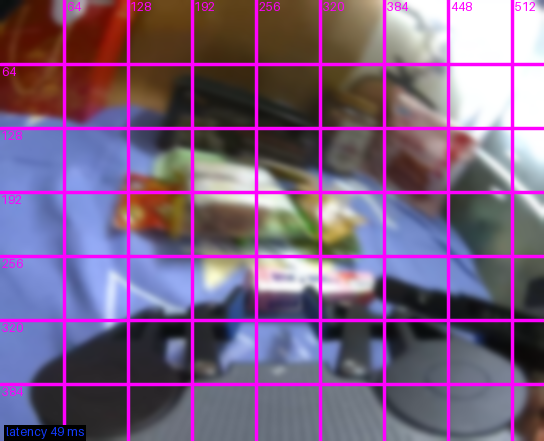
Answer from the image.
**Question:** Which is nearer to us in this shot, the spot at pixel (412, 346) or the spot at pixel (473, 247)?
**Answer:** the spot at pixel (412, 346)

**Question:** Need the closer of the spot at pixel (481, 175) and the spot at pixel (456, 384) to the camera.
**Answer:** the spot at pixel (456, 384)

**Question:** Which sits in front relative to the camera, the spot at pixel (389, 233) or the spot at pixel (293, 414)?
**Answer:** the spot at pixel (293, 414)

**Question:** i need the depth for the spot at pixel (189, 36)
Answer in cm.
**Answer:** roughly 29.9 cm

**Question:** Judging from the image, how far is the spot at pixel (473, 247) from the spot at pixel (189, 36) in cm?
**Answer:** roughly 81.6 cm

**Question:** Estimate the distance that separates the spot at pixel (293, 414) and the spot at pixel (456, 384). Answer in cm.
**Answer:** roughly 4.0 cm

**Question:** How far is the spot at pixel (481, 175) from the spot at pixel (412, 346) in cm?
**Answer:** roughly 71.9 cm

